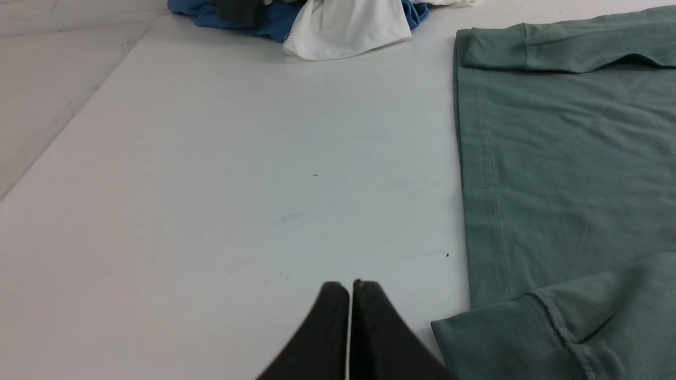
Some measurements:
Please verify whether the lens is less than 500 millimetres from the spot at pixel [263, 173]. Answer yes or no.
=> Yes
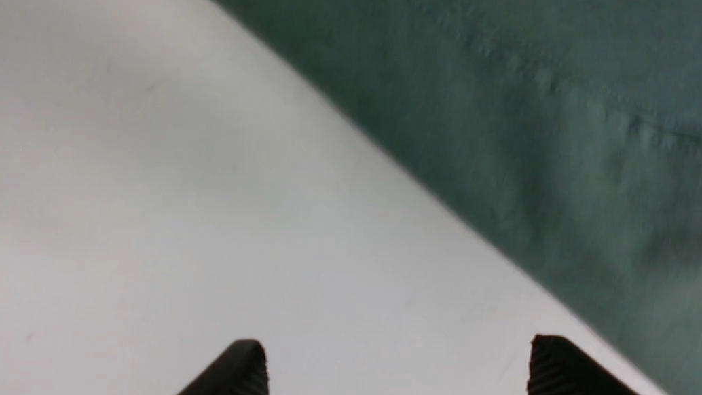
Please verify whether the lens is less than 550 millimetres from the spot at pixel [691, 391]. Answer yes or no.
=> Yes
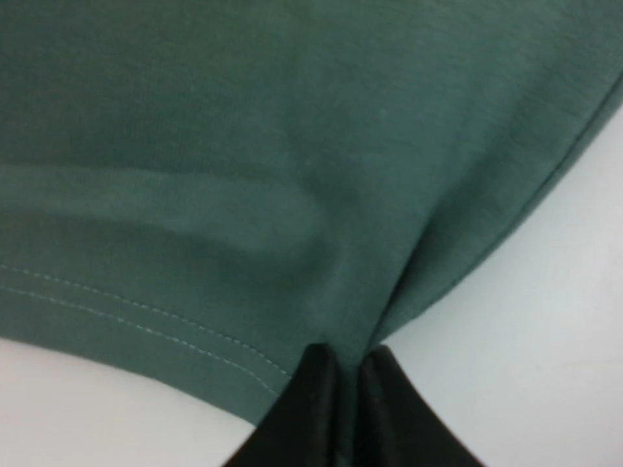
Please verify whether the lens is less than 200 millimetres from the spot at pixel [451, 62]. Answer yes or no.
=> Yes
